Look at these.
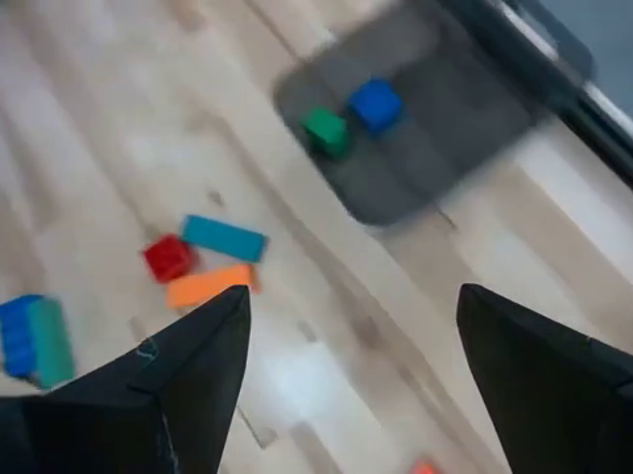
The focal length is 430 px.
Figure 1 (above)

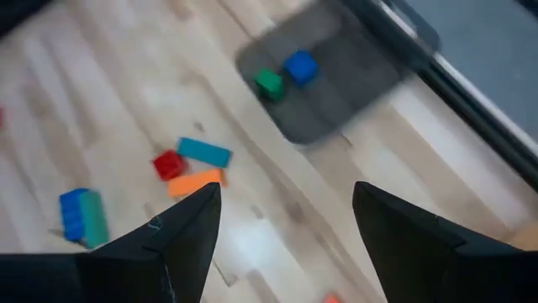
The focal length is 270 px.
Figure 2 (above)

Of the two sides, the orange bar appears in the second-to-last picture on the left.
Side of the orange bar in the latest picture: left.
